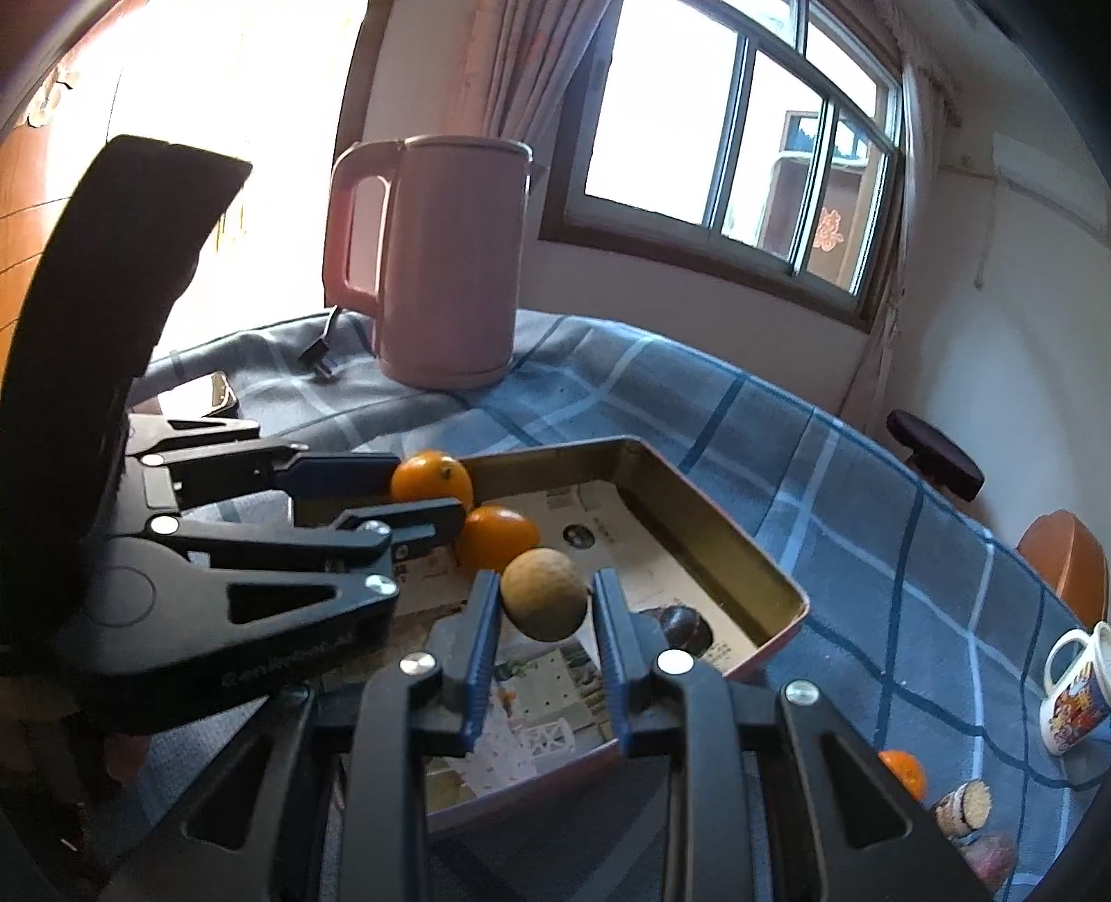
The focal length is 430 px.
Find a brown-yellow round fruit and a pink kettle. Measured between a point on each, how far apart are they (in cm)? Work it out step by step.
Brown-yellow round fruit: pixel (541, 583), depth ~ 10.8 cm
Pink kettle: pixel (441, 308), depth ~ 34.0 cm
Offset across the image ~ 19.2 cm
Depth offset = 34.0 - 10.8 = 23.2 cm
Straight-line distance = sqrt(offset across the image**2 + depth offset**2) = sqrt(19.2**2 + 23.2**2) = 30.1 cm
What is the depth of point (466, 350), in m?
0.365
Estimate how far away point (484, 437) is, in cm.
31.0
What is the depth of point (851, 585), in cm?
23.4
